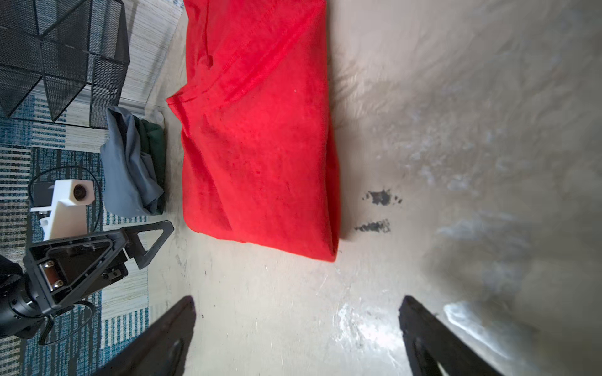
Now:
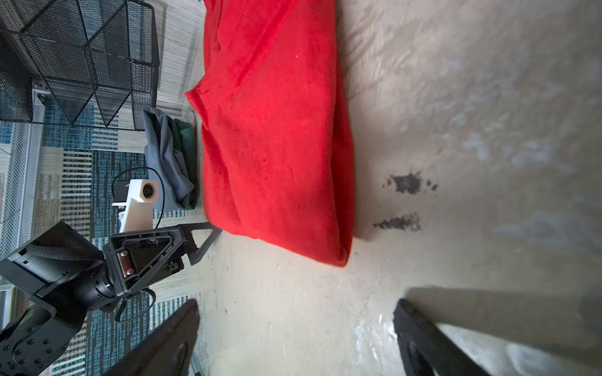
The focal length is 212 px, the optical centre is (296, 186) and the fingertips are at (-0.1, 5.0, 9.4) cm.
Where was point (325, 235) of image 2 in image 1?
[321, 237]
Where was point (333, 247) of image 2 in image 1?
[327, 247]
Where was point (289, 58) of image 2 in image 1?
[287, 90]
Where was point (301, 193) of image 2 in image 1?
[298, 203]
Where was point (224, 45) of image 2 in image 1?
[218, 64]
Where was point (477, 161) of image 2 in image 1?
[427, 184]
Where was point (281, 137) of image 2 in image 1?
[277, 154]
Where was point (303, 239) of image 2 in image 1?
[300, 241]
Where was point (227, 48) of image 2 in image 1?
[221, 67]
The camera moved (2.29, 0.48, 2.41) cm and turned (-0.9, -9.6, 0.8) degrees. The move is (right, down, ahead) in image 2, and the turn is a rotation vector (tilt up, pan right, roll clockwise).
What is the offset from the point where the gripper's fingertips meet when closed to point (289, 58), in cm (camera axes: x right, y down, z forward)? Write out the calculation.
In image 1: (287, 90)
Lens distortion: small
Without the rotation = (287, 90) rotated by (0.9, 9.6, -0.8) degrees = (321, 85)
Disparity in x = 321 - 289 = 32 px
Pixels from centre = 321 - 296 = 25 px
Depth = (focal length · move right - pixels from centre · move ahead) / disparity = (212 · 2.29 - 25 · 2.41) / 32 = (485.48 - 60.25) / 32 = 425.23 / 32 = 13.3 cm
Right of the camera ≈ -0.4 cm
Down from the camera ≈ -7.5 cm
From the fingertips = (right, down, depth) - fingertips = (-0.4, -7.5, 13.3) - (-0.1, 5.0, 9.4) = (-0.3, -12.5, 3.9) cm
Between the fingers? no
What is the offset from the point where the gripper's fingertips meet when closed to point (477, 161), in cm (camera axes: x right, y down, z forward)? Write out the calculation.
In image 1: (427, 184)
Lens distortion: small
Without the rotation = (427, 184) rotated by (0.9, 9.6, -0.8) degrees = (482, 178)
Disparity in y = 178 - 161 = 17 px
Pixels from centre = 178 - 186 = -8 px
Depth = (focal length · move down - pixels from centre · move ahead) / disparity = (212 · 0.48 - (-8) · 2.41) / 17 = (101.76 - (-19.28)) / 17 = 121.04 / 17 = 7.1 cm
Right of the camera = (x - centre x) · depth / focal length = (477 - 296) · 7.1 / 212 = 6.1 cm
Down from the camera = (y - centre y) · depth / focal length = (161 - 186) · 7.1 / 212 = -0.8 cm
From the fingertips = (right, down, depth) - fingertips = (6.1, -0.8, 7.1) - (-0.1, 5.0, 9.4) = (6.2, -5.8, -2.3) cm
Between the fingers? no
